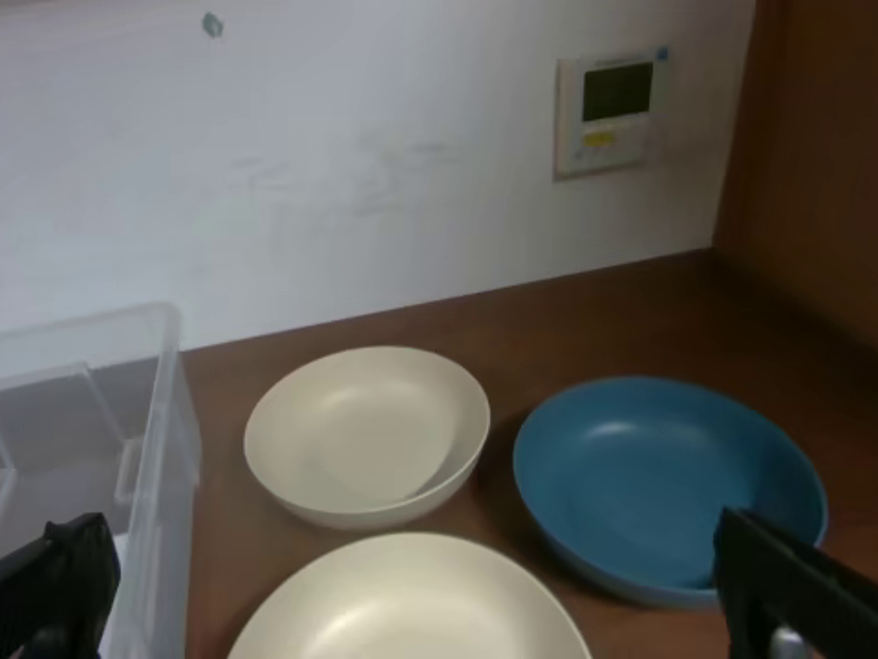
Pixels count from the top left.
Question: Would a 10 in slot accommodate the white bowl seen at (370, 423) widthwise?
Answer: Yes

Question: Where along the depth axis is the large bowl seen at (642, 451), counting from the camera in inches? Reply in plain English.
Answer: Its depth is about 19.4 in.

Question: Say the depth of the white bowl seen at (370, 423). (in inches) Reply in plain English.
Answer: About 21.9 in from the camera.

